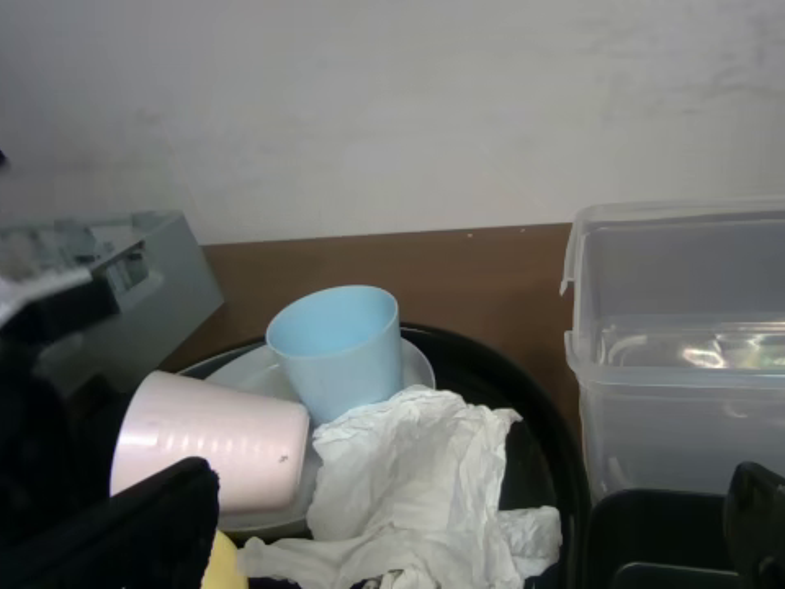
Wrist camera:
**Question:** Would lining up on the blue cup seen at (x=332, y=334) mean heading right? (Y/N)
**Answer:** N

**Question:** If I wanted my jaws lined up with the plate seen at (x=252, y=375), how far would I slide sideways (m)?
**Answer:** 0.167 metres left

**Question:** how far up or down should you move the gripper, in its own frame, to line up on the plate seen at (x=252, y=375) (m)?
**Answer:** 0.156 metres down

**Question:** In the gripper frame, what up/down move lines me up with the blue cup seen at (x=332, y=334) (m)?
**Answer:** 0.097 metres down

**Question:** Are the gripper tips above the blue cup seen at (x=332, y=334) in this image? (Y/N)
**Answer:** N

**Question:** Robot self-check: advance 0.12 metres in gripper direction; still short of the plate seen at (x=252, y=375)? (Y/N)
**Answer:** Y

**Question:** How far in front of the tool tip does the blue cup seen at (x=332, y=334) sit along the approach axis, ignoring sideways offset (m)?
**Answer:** 0.230 metres

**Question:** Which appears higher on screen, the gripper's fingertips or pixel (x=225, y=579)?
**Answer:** the gripper's fingertips

